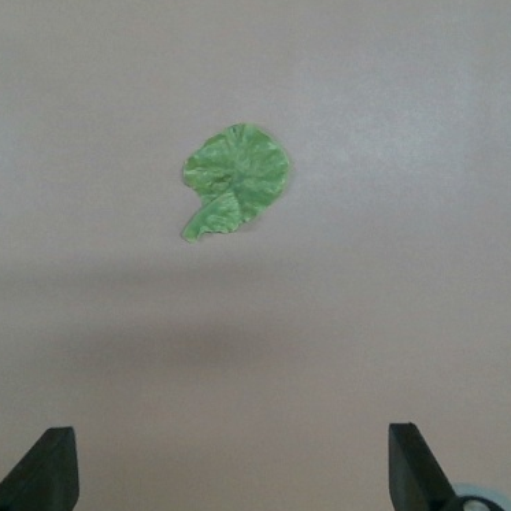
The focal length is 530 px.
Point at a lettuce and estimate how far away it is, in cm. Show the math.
Position in the image: (233, 176)
Edge pixels: (192, 215), (274, 140)
Size in the image = √((274 − 192)² + (215 − 140)²) = 111 px
Actual size ≈ 12.6 cm
Distance from the camera = focal length × actual size / size in the image = 530 × 12.6 / 111 = 60.2 cm
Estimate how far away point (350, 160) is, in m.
0.597
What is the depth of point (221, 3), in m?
0.588
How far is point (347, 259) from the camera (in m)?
0.607
